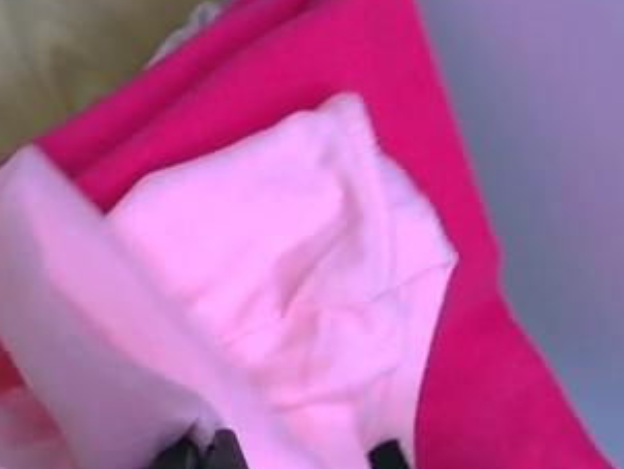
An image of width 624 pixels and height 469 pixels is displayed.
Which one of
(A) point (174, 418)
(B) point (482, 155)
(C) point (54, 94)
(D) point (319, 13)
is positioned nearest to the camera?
(A) point (174, 418)

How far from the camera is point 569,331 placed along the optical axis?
36.6cm

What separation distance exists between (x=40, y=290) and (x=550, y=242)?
22.2 centimetres

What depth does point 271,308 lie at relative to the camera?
214mm

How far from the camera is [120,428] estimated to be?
143 mm

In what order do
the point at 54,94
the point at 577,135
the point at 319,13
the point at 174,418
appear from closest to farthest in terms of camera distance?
the point at 174,418, the point at 319,13, the point at 54,94, the point at 577,135

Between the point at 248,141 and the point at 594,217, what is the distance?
147 millimetres

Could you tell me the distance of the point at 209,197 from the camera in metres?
0.204

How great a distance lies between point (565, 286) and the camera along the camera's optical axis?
1.123 feet

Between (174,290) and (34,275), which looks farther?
(174,290)

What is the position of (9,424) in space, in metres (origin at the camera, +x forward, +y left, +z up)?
(0.167, 0.066, -0.041)

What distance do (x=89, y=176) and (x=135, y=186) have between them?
0.011 m

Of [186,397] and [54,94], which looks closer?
[186,397]

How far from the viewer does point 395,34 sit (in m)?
0.247

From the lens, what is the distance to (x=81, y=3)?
0.251 m

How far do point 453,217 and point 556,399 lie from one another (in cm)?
10.6

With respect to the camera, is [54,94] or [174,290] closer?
[174,290]

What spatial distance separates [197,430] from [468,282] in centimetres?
16.0

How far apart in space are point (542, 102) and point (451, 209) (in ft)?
0.147

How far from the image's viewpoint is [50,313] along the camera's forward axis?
0.520 feet

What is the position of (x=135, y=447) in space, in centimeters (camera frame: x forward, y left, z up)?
(14.1, 3.2, -3.8)

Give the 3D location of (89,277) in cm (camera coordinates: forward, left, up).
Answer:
(17.2, 4.8, -0.9)

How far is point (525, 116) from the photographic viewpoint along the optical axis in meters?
0.284
